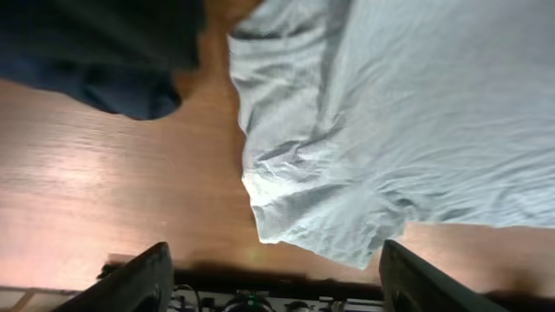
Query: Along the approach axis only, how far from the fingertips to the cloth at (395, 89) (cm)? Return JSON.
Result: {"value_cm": 21}
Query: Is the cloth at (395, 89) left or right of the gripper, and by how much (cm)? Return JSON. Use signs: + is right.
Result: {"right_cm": 12}
